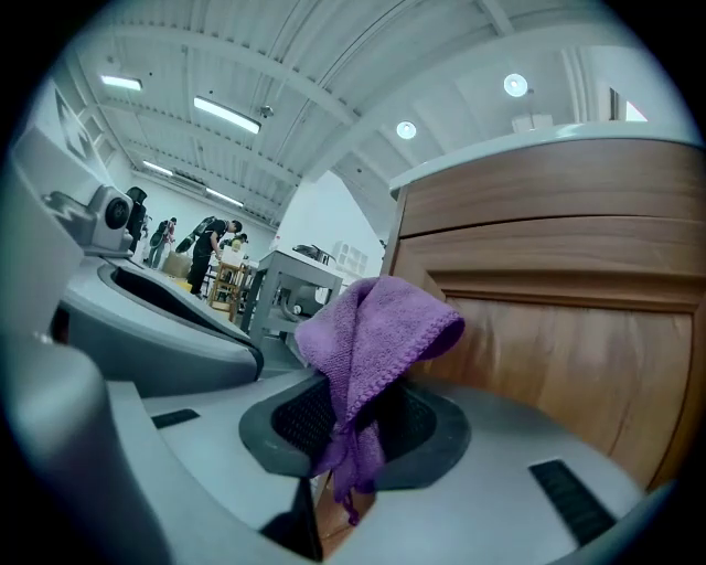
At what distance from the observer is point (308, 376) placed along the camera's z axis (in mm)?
83

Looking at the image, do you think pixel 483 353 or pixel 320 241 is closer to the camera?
pixel 483 353

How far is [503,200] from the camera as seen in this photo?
0.287ft

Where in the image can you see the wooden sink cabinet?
[563, 332]

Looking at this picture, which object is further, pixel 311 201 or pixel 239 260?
pixel 311 201

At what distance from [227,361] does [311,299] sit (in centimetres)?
241.5

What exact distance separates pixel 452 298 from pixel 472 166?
0.119 meters

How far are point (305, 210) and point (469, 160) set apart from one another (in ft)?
11.143

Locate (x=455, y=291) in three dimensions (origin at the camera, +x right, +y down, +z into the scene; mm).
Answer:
(70, 5, 108)

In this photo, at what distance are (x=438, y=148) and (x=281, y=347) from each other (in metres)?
5.450

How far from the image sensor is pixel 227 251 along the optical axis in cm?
162.6

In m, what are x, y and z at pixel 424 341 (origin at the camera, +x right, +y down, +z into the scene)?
(0.031, 0.026, 0.071)

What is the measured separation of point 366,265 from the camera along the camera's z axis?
439.1cm

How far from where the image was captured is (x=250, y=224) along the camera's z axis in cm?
442.5

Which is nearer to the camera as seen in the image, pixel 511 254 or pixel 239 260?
pixel 511 254

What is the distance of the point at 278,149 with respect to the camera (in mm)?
2384

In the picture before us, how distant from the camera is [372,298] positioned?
0.110 metres

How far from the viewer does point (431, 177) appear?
14.4 centimetres

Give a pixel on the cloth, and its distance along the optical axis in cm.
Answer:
(370, 343), 8.9 cm
